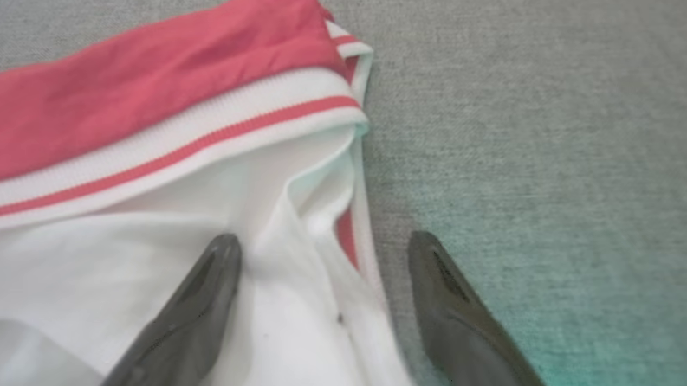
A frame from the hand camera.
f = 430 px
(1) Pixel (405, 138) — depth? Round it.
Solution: 5 inches
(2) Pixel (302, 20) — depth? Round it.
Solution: 5 inches
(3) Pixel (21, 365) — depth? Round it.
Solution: 3 inches
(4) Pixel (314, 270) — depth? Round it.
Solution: 4 inches
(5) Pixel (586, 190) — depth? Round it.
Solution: 4 inches
